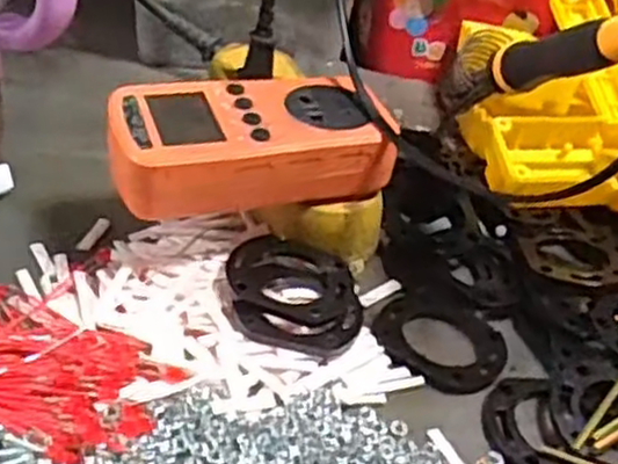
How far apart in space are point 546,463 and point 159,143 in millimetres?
204

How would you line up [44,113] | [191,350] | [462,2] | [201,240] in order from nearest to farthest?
1. [191,350]
2. [201,240]
3. [44,113]
4. [462,2]

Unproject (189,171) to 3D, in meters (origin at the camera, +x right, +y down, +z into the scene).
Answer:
(-0.050, -0.026, 0.358)

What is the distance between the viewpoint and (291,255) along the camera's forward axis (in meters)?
0.412

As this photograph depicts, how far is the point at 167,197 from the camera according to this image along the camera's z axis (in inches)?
14.18

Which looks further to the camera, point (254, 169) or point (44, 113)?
point (44, 113)

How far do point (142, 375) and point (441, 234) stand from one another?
0.186 m

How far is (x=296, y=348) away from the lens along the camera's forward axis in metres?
0.365

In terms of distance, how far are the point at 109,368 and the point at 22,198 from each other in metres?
0.143

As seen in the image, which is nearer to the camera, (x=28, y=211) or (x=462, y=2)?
(x=28, y=211)

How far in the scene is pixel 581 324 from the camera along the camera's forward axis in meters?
0.392

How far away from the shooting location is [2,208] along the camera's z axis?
430 millimetres

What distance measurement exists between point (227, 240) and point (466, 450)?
152 mm

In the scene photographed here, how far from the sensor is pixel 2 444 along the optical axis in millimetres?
304

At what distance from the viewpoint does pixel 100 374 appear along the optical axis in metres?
0.334

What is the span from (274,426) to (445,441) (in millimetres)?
69

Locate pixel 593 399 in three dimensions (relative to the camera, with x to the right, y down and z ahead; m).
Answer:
(0.119, 0.070, 0.365)

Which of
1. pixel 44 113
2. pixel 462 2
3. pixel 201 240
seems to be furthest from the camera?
pixel 462 2

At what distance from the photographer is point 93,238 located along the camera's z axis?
42.1cm

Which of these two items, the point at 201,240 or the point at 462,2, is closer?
the point at 201,240

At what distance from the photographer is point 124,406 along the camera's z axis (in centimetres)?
32.8

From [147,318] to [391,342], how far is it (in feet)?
0.349

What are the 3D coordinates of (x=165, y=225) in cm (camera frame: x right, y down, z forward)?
(-7.3, -0.3, 43.1)
